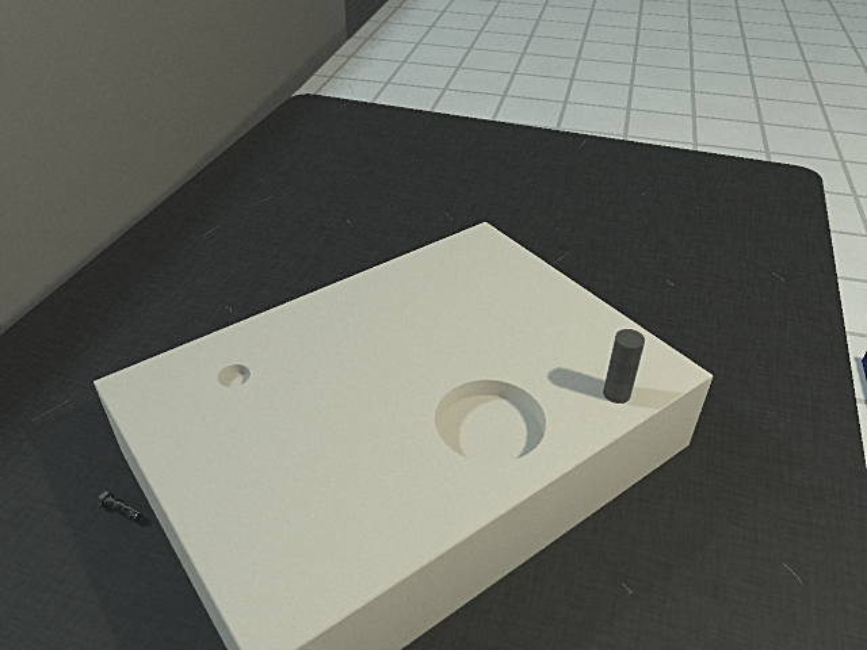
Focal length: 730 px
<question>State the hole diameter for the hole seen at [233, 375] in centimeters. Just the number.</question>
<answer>1.4</answer>
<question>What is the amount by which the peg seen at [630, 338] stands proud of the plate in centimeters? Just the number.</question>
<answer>3.0</answer>
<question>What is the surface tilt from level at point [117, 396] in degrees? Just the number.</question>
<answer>0</answer>
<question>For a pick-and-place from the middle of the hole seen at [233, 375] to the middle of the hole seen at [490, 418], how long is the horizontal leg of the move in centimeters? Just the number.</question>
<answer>10.9</answer>
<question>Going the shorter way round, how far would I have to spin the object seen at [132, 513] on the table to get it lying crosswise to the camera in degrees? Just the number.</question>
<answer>28</answer>
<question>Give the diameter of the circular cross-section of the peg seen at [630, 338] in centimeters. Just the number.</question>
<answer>1.1</answer>
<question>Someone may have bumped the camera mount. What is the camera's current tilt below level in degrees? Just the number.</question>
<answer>40</answer>
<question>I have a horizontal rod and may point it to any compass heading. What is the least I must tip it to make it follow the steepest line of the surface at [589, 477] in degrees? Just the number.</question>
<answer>90</answer>
